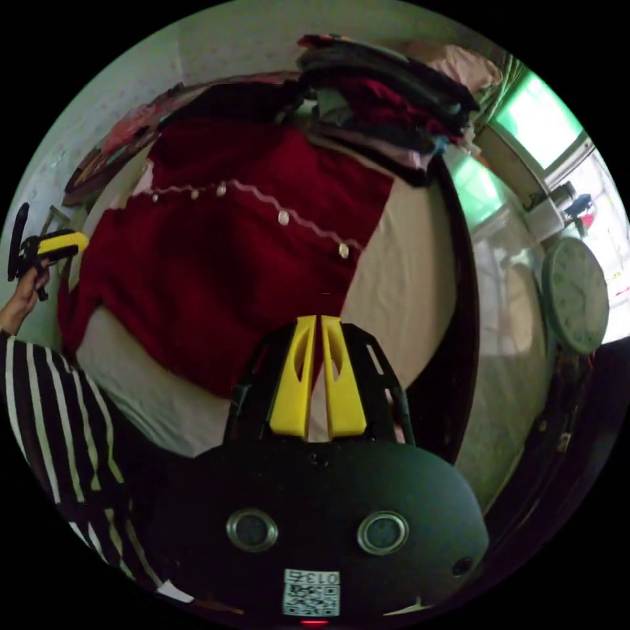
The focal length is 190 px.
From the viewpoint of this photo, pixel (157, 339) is 26.0 cm away.
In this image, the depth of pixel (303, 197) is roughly 32.8 cm.
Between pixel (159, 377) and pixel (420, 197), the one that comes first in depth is pixel (159, 377).
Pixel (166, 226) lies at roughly 28.5 cm from the camera.
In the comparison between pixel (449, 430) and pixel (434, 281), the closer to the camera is pixel (449, 430).
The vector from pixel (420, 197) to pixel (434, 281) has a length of 25.2 cm.
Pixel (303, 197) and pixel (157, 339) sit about 39.1 cm from each other.
